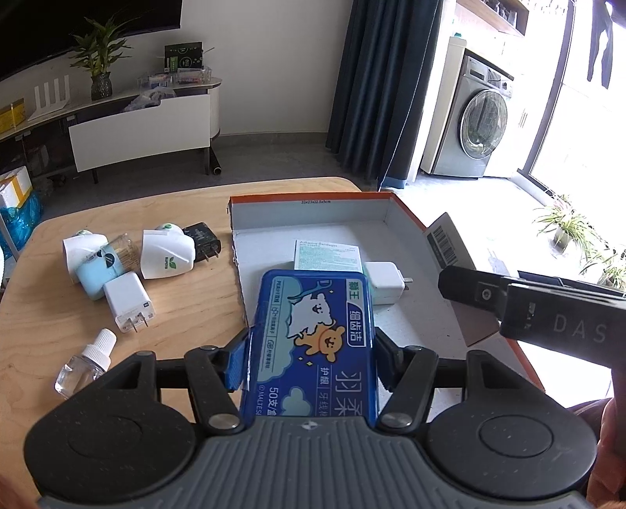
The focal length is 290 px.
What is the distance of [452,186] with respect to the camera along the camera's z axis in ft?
5.161

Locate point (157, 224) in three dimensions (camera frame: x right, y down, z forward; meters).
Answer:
(-0.206, -0.057, 0.353)

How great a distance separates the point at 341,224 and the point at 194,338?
240 millimetres

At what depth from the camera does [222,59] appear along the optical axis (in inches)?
44.83

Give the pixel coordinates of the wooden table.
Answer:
(47,333)

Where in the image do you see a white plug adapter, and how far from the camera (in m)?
[129, 301], 0.226 m

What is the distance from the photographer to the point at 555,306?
6.4cm

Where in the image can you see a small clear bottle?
[84, 364]

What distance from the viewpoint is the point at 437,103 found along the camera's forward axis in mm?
1329

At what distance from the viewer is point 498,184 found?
1.834 metres

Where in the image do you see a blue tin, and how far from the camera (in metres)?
(313, 336), 0.124 metres

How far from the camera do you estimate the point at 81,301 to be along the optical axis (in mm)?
242

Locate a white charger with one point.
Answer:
(385, 282)

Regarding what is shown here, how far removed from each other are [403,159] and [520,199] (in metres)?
1.240

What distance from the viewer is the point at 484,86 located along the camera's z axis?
121.1cm

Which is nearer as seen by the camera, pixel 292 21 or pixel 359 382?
pixel 359 382

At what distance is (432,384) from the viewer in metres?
0.075

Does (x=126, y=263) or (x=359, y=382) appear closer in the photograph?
(x=359, y=382)

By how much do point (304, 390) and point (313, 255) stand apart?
0.624 ft

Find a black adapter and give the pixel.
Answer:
(204, 241)

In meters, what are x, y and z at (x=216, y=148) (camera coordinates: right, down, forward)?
(-0.514, -0.653, 1.461)

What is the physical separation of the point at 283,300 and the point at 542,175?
2.684 meters

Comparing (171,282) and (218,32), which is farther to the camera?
(218,32)
